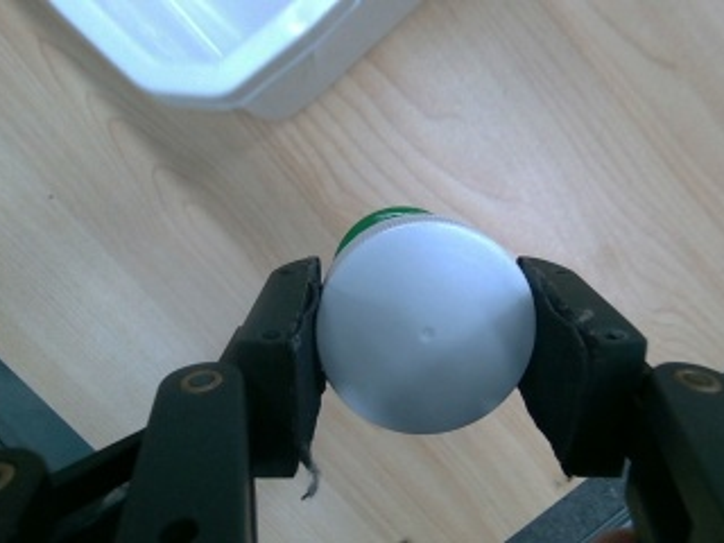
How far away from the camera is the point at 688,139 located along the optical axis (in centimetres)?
23.9

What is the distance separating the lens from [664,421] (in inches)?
2.46

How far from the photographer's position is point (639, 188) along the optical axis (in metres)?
0.243

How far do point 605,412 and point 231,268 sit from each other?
0.670ft

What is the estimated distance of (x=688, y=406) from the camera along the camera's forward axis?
2.43 inches

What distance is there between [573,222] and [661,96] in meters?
0.074

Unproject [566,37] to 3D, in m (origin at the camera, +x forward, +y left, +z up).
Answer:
(0.231, -0.098, 0.112)

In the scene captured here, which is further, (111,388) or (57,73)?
(111,388)

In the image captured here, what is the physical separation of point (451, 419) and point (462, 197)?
0.170 metres

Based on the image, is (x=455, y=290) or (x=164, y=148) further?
(x=164, y=148)

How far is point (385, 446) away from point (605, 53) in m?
0.228

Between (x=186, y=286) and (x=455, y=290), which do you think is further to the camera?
(x=186, y=286)

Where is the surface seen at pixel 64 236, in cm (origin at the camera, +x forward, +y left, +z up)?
(24.5, 14.6, 1.7)

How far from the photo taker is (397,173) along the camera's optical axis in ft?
0.790

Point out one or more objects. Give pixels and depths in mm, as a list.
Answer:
- round can [421,340]: 87 mm

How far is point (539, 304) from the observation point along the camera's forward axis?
0.086 m

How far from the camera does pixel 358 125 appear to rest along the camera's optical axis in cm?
23.7

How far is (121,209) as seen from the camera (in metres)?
0.243
